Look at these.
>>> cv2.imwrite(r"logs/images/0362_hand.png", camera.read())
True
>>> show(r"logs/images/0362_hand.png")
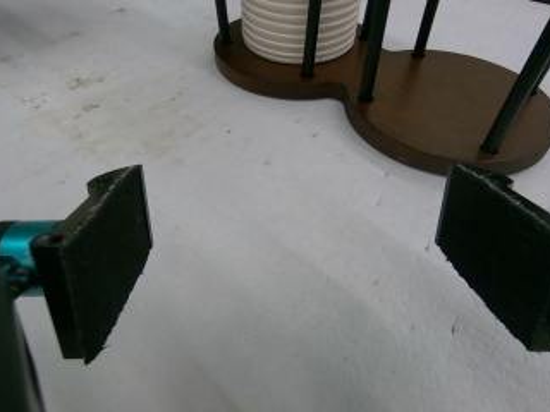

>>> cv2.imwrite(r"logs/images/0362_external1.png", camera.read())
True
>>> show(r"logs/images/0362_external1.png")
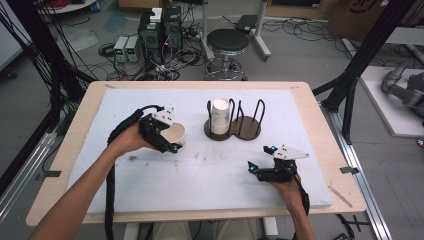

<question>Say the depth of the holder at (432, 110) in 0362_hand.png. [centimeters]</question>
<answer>19.0 centimetres</answer>
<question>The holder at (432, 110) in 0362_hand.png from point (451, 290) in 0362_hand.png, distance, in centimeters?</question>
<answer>9.8 centimetres</answer>
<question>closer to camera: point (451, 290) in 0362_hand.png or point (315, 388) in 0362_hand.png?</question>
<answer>point (315, 388) in 0362_hand.png</answer>
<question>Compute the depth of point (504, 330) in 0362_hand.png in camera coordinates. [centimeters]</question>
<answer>12.4 centimetres</answer>
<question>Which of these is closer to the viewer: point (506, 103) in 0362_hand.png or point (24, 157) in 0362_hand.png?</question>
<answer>point (506, 103) in 0362_hand.png</answer>
